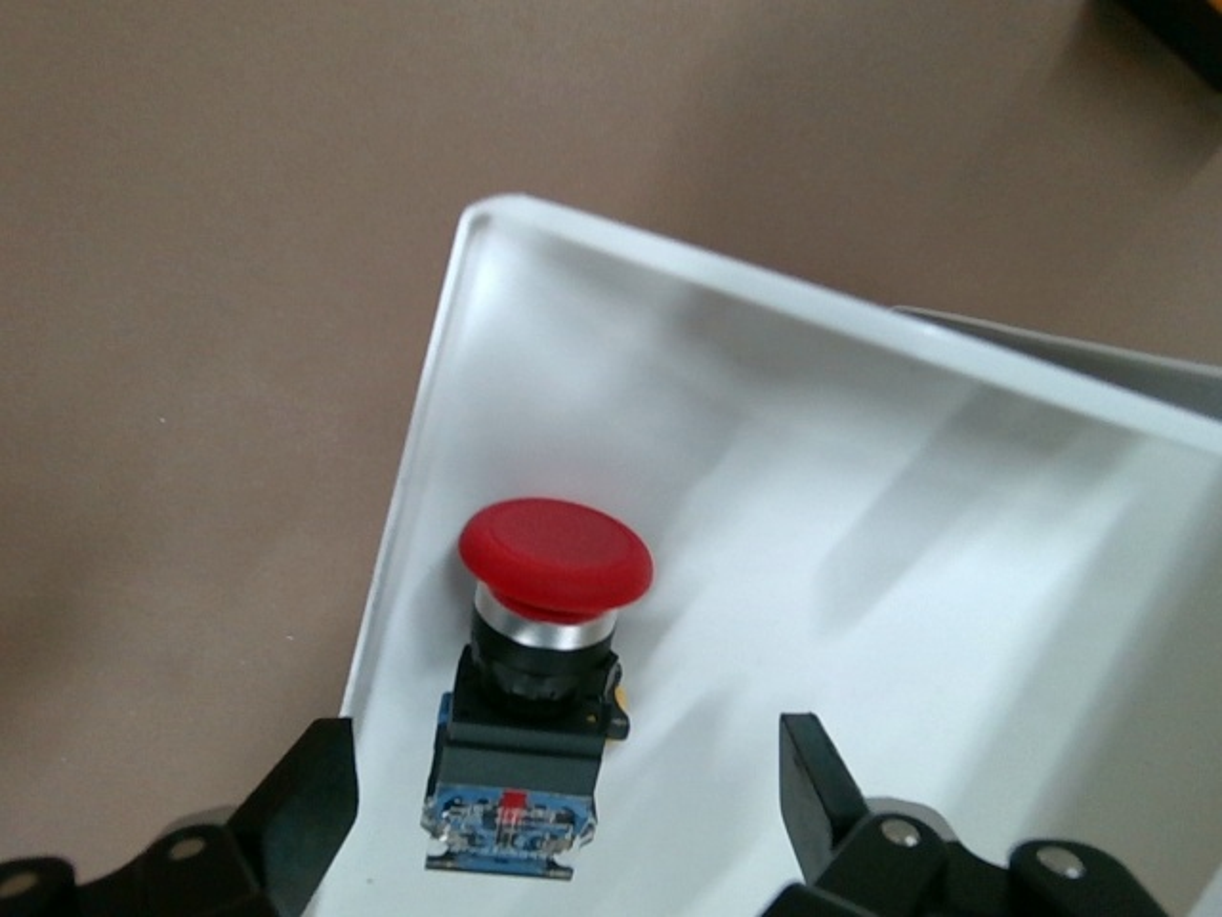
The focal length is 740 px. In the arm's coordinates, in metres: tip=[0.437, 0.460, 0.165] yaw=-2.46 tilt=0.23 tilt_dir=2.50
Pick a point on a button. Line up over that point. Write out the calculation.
Button: at (535, 669)
Where the gripper would land: (566, 657)
Gap right in the picture ≈ -0.008 m
Gap up in the picture ≈ -0.003 m
Picture right, in the arm's axes = (cos(yaw), sin(yaw)) = (cos(-2.46), sin(-2.46)) = (-0.777, -0.630)
Picture up, in the arm's axes = (-sin(yaw), cos(yaw)) = (0.630, -0.777)
Move = gap right · picture right + gap up · picture up = -0.008 · (-0.777, -0.630) + (-0.003) · (0.630, -0.777) = (0.004, 0.007) m
Target = tip + move = (0.437, 0.460) + (0.004, 0.007) = (0.441, 0.467) m
Length of the move = √(0.004² + 0.007²) = 0.008 m
Lined up before moving (within 0.02 m)? 0.008 < 0.02, so yes
